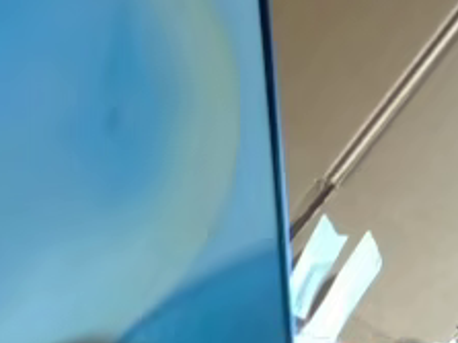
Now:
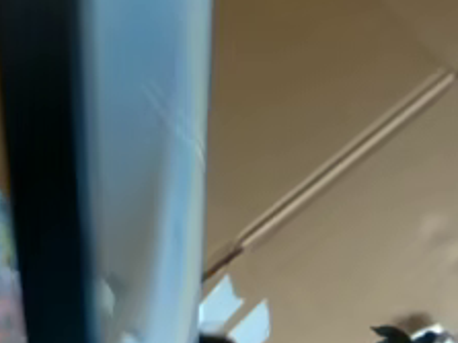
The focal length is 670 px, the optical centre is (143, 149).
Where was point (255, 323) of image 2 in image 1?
[364, 258]
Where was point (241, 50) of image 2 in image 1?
out of view
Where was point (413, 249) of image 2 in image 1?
out of view
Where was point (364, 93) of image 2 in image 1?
out of view
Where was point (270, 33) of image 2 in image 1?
out of view
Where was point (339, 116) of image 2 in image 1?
[402, 25]
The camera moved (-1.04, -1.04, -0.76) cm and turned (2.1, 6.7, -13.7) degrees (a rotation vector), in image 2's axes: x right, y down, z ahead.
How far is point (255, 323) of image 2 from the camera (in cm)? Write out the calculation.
In image 1: (364, 258)
Lens distortion: small
Corrected for the turn = (364, 258) rotated by (-2.1, -6.7, 13.7) degrees = (248, 319)
Parallax in x = 248 − 255 = -7 px, too small to triangulate
Depth by eye ≈ 103.9 cm
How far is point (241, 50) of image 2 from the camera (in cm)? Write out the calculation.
In image 1: out of view, so can't triangulate
Depth by eye ≈ 91.6 cm
